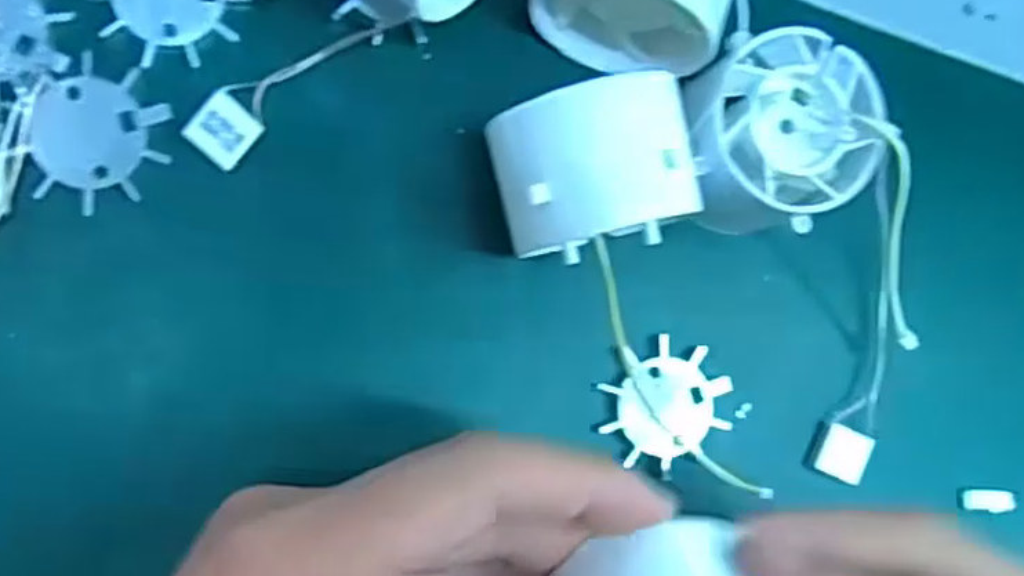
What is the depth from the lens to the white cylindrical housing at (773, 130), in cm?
24.8
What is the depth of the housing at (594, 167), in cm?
22.9
